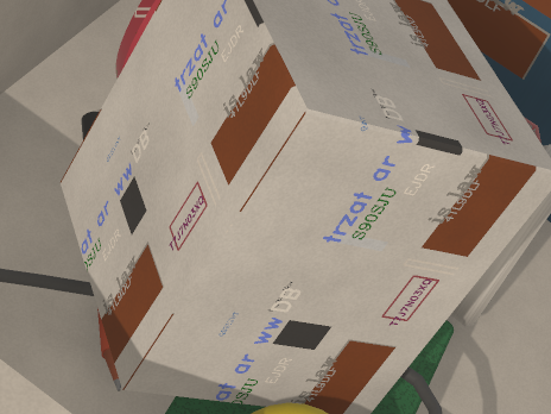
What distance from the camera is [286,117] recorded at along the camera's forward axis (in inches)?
12.78

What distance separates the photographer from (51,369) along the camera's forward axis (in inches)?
17.71

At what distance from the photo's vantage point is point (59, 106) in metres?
0.520

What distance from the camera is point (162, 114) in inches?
14.76

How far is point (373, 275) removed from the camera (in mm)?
367

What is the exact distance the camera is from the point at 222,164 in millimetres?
345

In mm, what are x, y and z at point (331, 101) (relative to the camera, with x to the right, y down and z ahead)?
(13, -24, 328)

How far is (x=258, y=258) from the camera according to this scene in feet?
1.143

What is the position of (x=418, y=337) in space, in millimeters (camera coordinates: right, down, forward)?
(39, 35, 391)

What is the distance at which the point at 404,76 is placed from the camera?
1.175ft
